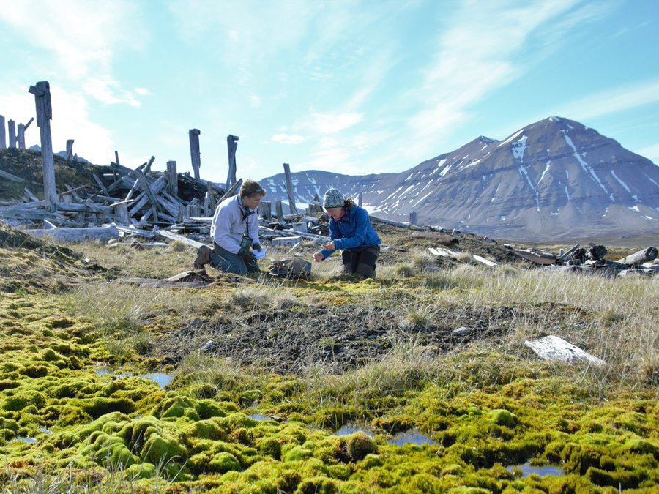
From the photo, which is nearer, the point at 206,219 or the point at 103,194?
the point at 206,219

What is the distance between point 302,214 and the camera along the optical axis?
74.9 feet

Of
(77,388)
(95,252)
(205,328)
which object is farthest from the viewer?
(95,252)

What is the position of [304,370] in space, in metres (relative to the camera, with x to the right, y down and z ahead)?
(-0.17, 0.91, 3.65)

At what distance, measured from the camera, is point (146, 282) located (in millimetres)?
7507

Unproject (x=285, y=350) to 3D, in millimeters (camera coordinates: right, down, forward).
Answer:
(-362, 884, 4213)

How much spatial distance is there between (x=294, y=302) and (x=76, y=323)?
7.39 feet

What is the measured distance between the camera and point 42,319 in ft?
17.1

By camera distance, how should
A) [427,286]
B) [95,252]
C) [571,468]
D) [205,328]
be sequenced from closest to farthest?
[571,468] < [205,328] < [427,286] < [95,252]

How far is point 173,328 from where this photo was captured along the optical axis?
201 inches

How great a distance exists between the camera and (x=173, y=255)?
11521 mm

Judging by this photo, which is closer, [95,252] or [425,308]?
[425,308]

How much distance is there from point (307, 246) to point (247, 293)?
8.89 m

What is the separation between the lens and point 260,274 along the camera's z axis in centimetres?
852

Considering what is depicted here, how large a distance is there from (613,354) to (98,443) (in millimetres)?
3412

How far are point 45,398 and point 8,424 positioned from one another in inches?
16.0

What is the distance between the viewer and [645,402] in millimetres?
2745

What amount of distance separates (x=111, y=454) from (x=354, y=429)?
4.13 feet

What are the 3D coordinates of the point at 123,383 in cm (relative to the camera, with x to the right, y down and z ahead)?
(-142, 95, 352)

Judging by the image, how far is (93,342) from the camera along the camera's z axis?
4.65 meters

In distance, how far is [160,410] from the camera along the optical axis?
306 cm

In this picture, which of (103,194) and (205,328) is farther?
(103,194)

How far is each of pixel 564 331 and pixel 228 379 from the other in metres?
2.96
